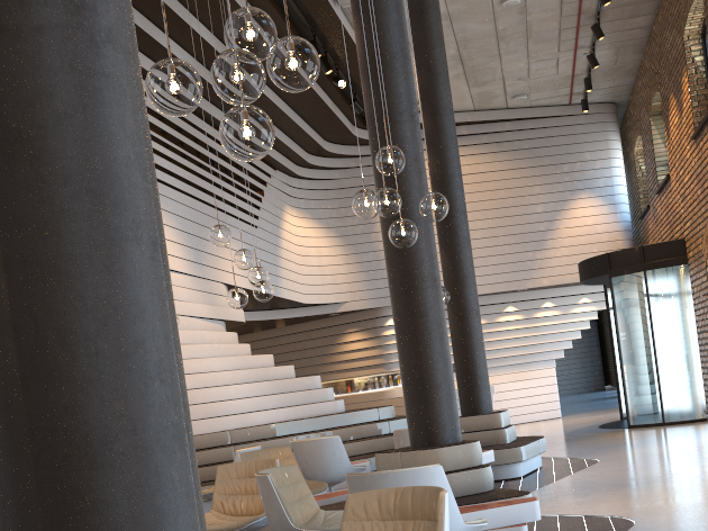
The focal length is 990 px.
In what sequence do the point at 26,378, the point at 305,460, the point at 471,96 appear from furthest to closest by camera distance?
the point at 471,96 > the point at 305,460 > the point at 26,378

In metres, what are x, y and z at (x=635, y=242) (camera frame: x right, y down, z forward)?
(6.19, -0.52, 21.74)

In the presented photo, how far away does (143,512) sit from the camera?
5.43ft

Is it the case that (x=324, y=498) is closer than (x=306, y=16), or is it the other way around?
(x=324, y=498)

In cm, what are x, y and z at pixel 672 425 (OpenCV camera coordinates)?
(481, 238, 1450)

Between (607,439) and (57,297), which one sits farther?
(607,439)

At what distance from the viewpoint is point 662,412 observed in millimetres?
14703

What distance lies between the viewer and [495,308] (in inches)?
792

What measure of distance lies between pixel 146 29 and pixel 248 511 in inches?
254

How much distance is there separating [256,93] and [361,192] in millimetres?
2568

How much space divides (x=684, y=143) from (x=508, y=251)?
587 centimetres

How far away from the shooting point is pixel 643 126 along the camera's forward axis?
1822 cm

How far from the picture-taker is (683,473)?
29.0ft

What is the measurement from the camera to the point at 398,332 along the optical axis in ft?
23.0

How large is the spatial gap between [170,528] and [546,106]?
1881 cm

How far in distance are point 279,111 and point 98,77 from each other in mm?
14371

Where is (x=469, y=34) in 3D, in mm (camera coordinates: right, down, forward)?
(1718, -3364, 15193)

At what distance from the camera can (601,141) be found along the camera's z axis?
1981cm

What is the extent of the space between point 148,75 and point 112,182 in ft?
4.69

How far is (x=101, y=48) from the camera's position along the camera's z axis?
5.86ft

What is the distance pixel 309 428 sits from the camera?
12.2m

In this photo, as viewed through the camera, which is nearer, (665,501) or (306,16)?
(665,501)

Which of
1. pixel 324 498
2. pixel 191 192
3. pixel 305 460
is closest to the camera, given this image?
pixel 324 498
